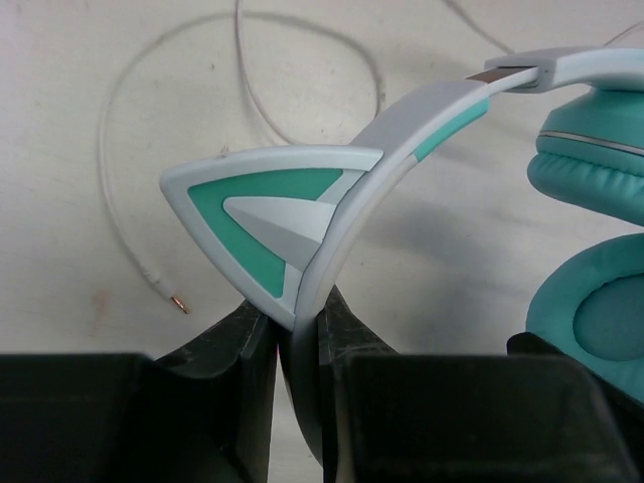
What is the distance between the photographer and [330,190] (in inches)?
3.80

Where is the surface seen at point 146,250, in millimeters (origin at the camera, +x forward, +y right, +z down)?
(226, -96, 3)

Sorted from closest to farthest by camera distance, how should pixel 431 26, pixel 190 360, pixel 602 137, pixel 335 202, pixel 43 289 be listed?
pixel 190 360
pixel 335 202
pixel 602 137
pixel 43 289
pixel 431 26

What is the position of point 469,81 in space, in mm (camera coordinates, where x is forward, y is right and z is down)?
(100, 40, -42)

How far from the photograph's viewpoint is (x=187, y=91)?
0.742 ft

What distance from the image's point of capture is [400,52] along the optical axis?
25.7 cm

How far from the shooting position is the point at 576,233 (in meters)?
0.301

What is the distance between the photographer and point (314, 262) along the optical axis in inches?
4.02

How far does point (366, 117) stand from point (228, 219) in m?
0.184

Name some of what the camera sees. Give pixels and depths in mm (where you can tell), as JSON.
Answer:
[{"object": "cat-ear", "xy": [267, 216], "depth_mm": 96}, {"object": "table", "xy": [60, 81], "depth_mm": 210}, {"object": "cable", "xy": [109, 201]}, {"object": "headband", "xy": [403, 131], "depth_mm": 97}]

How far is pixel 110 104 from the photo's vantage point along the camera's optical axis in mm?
217

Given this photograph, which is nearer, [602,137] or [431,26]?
[602,137]

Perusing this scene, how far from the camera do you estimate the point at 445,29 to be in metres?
0.264

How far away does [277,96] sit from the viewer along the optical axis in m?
0.239

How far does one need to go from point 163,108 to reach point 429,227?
0.183 meters

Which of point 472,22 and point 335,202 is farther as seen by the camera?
point 472,22

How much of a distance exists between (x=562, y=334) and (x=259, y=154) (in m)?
0.168

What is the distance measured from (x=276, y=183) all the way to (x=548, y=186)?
99mm
